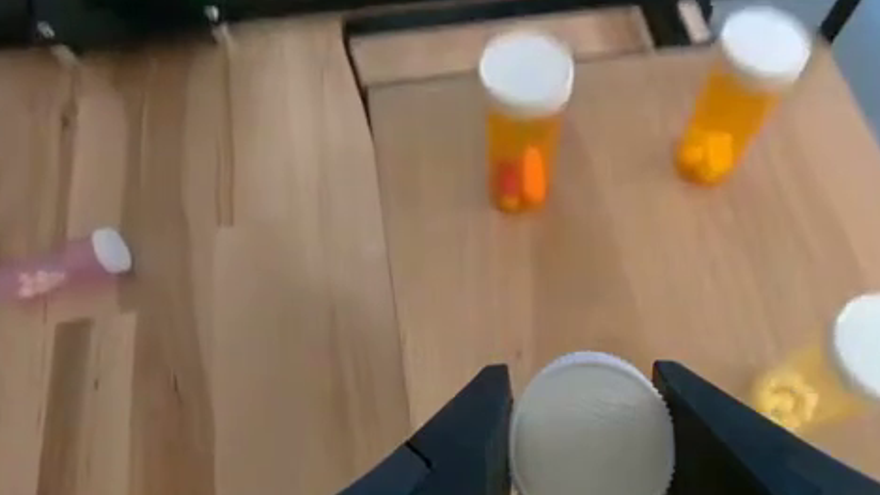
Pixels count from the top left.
**To get the orange bottle at 525,66 sharp after focusing on the pink bottle at 91,262, would the focus have to move closer in?**
yes

**Looking from the camera, where would a wedge on the white cap at 593,431 stop it from drifting sideways into the yellow bottle at 764,42, right or left?**
right

**In this frame rotated by 180 degrees, is the white cap at 593,431 to the left or right of the pink bottle at 91,262?**
left

**Does `assert z(the pink bottle at 91,262) <= z(the yellow bottle at 764,42)` pass, with z the distance along the camera's optical axis?**
no

**To carry the orange bottle at 525,66 over to the pink bottle at 91,262, should the arm head toward the left side of the frame?**
yes

